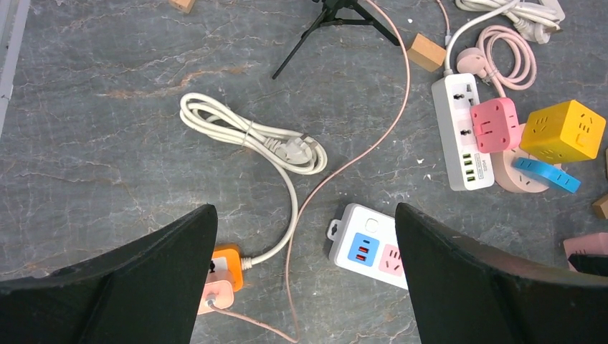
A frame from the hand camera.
Which way would a fan aimed from the white power strip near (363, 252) at the pink plug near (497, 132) push the air, right or left as seen by the camera?
right

To start with the leftmost of the two items in the image, which should the arm pick up, the pink plug or the white power strip?
the white power strip

